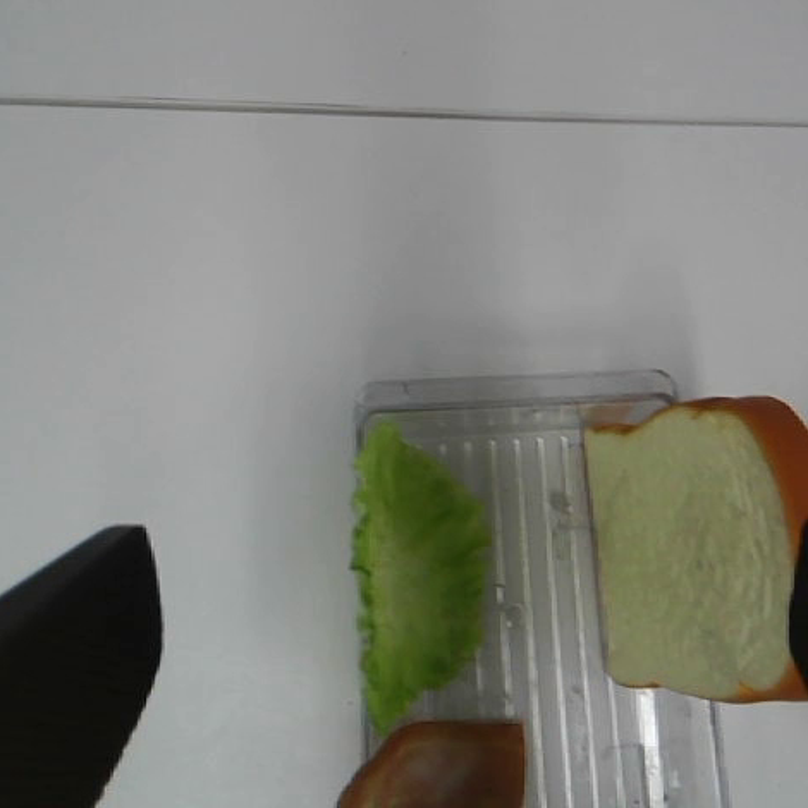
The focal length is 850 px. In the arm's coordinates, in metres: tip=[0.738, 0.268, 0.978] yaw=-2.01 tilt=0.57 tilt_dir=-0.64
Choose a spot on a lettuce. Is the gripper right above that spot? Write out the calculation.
Lettuce: at (422, 533)
Spot straight below the gripper: (390, 540)
Error right in the picture: about 0.013 m
Error up in the picture: about 0.003 m
Picture right, in the arm's axes = (cos(yaw), sin(yaw)) = (cos(-2.01), sin(-2.01)) = (-0.425, -0.905)
Picture up, in the arm's axes = (-sin(yaw), cos(yaw)) = (0.905, -0.425)
Move = error right * picture right + error up * picture up = 0.013 * (-0.425, -0.905) + 0.003 * (0.905, -0.425) = (-0.003, -0.013) m
Target = tip + move = (0.738, 0.268) + (-0.003, -0.013) = (0.735, 0.255) m
Distance to move = sqrt((-0.003)^2 + (-0.013)^2) = 0.013 m
Lined up (within 0.02 m)? 0.013 < 0.02, so yes
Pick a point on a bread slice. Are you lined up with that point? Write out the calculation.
Bread slice: at (705, 490)
Spot straight below the gripper: (390, 540)
Error right in the picture: about 0.101 m
Error up in the picture: about 0.019 m
Picture right, in the arm's axes = (cos(yaw), sin(yaw)) = (cos(-2.01), sin(-2.01)) = (-0.425, -0.905)
Picture up, in the arm's axes = (-sin(yaw), cos(yaw)) = (0.905, -0.425)
Move = error right * picture right + error up * picture up = 0.101 * (-0.425, -0.905) + 0.019 * (0.905, -0.425) = (-0.026, -0.099) m
Target = tip + move = (0.738, 0.268) + (-0.026, -0.099) = (0.712, 0.169) m
Distance to move = sqrt((-0.026)^2 + (-0.099)^2) = 0.102 m
Lined up (within 0.02 m)? 0.102 >= 0.02, so no
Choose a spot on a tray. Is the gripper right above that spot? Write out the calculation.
Tray: at (612, 746)
Spot straight below the gripper: (390, 540)
Error right in the picture: about 0.096 m
Error up in the picture: about -0.084 m
Picture right, in the arm's axes = (cos(yaw), sin(yaw)) = (cos(-2.01), sin(-2.01)) = (-0.425, -0.905)
Picture up, in the arm's axes = (-sin(yaw), cos(yaw)) = (0.905, -0.425)
Move = error right * picture right + error up * picture up = 0.096 * (-0.425, -0.905) + (-0.084) * (0.905, -0.425) = (-0.117, -0.051) m
Target = tip + move = (0.738, 0.268) + (-0.117, -0.051) = (0.621, 0.217) m
Distance to move = sqrt((-0.117)^2 + (-0.051)^2) = 0.128 m
Lined up (within 0.02 m)? 0.128 >= 0.02, so no
